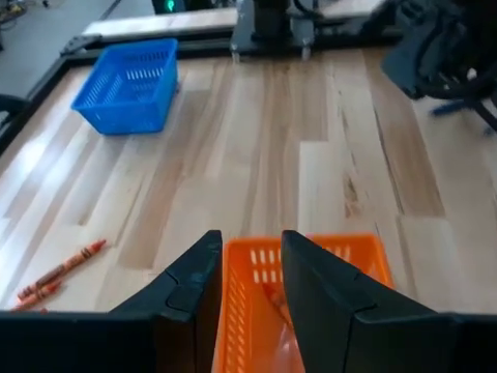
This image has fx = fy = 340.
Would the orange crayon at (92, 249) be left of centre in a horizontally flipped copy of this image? no
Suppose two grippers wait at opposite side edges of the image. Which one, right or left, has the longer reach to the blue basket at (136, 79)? right
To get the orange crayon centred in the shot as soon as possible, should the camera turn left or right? left
